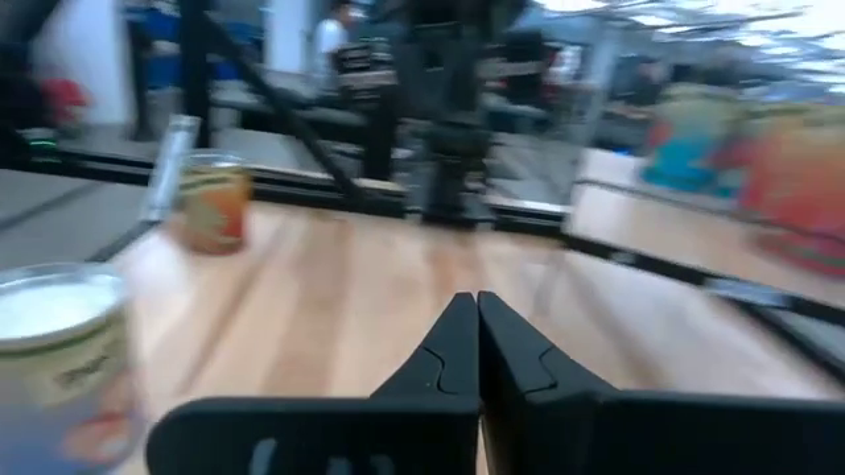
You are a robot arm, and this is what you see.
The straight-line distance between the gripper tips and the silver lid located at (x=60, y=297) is 8.7 in.
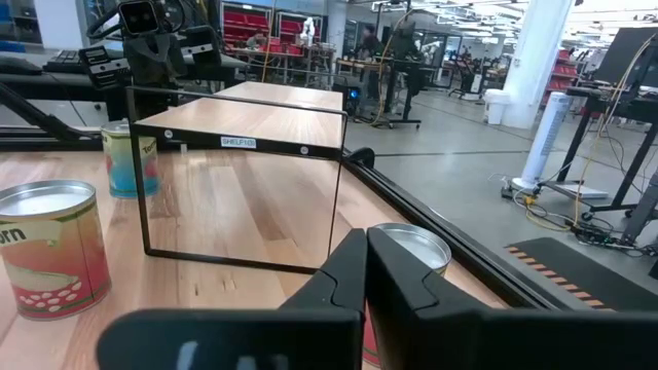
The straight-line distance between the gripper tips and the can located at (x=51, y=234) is 10.7 in.
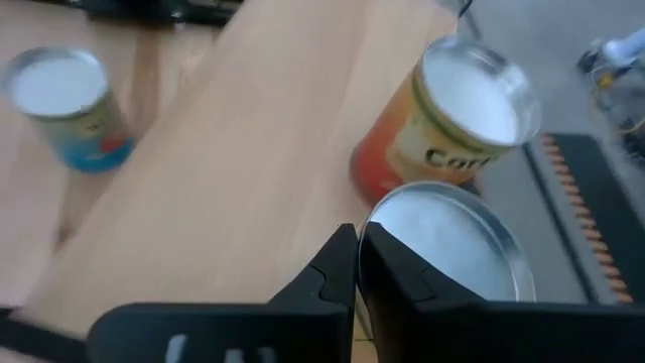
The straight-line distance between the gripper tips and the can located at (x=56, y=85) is 11.2 in.
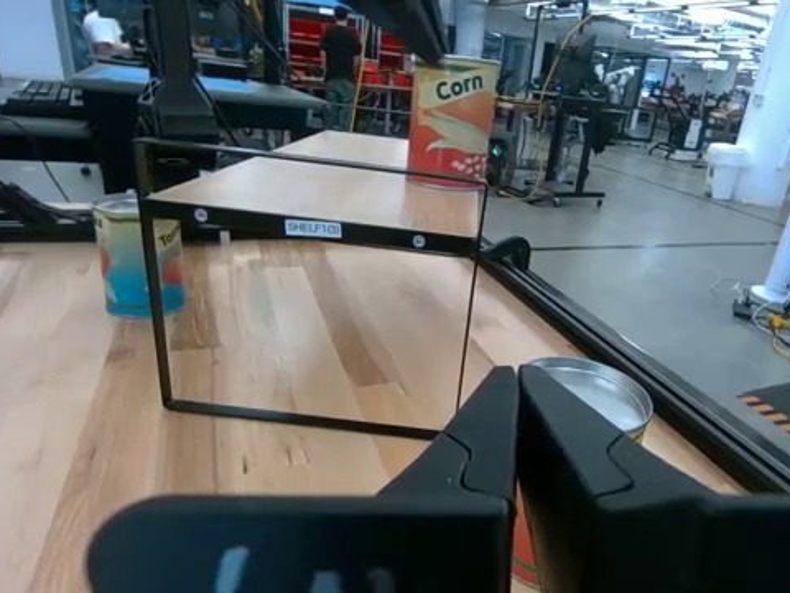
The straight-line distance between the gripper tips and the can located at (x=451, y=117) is 13.6 in.
